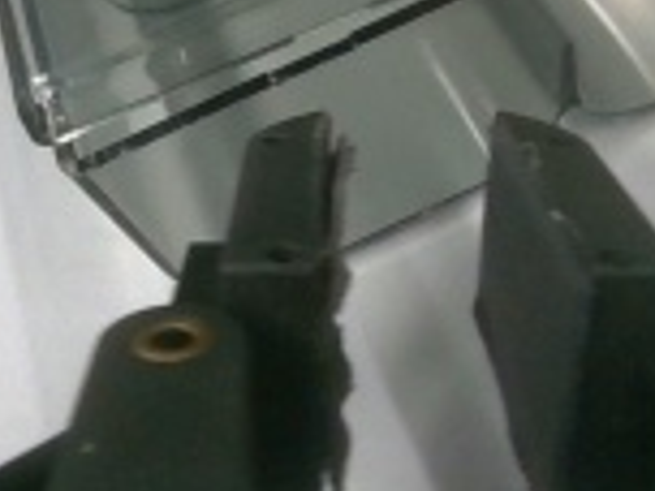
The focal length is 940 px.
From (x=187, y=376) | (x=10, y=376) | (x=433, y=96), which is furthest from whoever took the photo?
(x=10, y=376)

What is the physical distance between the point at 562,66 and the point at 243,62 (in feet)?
0.15

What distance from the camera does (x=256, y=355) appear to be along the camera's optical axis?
0.08 metres

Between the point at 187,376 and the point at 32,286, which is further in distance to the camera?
the point at 32,286

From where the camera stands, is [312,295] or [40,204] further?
[40,204]

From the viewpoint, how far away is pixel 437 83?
0.382ft

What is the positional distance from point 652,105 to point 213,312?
9.2 cm

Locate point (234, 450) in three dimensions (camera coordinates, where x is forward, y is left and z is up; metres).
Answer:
(0.062, 0.006, -0.013)

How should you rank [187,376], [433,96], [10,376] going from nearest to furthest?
[187,376] < [433,96] < [10,376]

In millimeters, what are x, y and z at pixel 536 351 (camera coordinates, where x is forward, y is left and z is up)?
(83, -18, -9)

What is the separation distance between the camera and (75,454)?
0.06m

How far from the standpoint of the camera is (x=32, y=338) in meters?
0.15

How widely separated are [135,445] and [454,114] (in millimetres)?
75

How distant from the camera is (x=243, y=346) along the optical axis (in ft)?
0.24

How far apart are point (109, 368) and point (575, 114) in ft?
0.31

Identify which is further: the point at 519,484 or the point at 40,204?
the point at 40,204

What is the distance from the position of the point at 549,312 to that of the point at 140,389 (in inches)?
1.35

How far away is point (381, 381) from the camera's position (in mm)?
132

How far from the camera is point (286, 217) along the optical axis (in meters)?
0.08

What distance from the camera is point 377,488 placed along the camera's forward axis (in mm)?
126

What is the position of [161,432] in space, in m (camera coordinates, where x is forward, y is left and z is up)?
(0.064, 0.011, -0.012)

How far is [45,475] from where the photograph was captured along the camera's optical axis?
2.67 inches

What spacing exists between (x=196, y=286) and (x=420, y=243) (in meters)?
0.06
